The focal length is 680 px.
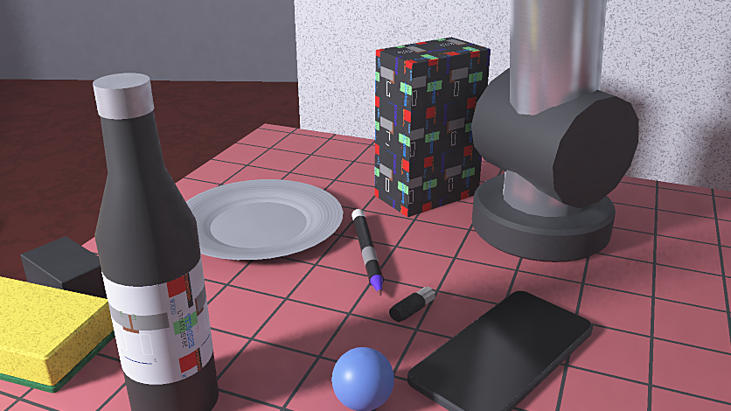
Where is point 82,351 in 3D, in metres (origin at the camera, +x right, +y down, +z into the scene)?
(-0.210, 0.108, 0.508)

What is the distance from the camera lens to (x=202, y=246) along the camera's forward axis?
64.7 cm

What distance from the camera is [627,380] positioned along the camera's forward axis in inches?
19.61

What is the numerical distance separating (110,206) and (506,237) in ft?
1.24

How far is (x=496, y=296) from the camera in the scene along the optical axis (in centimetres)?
59.3

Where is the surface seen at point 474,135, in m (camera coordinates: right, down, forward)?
(0.108, -0.069, 0.679)

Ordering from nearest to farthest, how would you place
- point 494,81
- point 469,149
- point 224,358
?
1. point 224,358
2. point 494,81
3. point 469,149

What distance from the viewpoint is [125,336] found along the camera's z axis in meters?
0.42

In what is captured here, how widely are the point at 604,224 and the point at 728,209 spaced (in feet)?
0.64

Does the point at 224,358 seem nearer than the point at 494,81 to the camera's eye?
Yes

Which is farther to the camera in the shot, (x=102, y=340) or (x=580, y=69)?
(x=580, y=69)

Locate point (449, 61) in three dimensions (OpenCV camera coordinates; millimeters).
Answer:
(83, -142, 672)

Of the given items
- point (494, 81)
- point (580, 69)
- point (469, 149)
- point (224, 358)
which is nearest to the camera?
point (224, 358)

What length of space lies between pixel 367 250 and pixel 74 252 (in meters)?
0.26

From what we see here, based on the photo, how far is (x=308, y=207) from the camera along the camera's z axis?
0.73 metres

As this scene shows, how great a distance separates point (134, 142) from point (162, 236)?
0.186ft

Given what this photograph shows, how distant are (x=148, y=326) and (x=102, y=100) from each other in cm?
14.0

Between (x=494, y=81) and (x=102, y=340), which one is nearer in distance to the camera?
(x=102, y=340)

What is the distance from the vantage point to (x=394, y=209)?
2.427 ft

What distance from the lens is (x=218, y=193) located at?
0.75 meters

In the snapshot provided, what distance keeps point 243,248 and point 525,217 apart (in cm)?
27.0

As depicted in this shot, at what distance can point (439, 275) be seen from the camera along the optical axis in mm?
624

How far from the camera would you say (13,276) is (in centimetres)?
223.4
